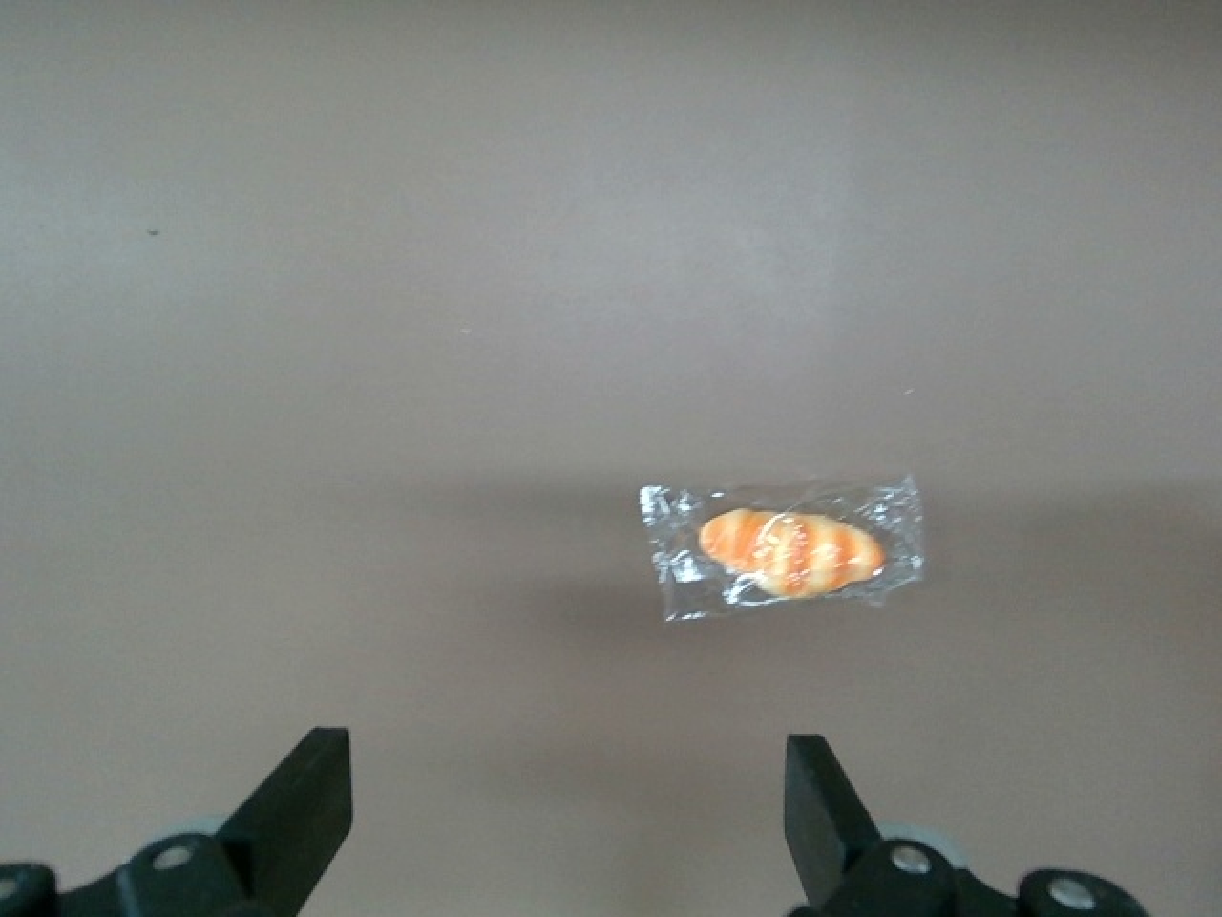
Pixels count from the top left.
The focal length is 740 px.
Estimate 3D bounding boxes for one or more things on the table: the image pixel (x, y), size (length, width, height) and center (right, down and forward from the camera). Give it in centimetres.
- plastic wrapped bread: [716, 553], [20.2, 10.1, 3.3], [12.8, 6.4, 54.2] cm

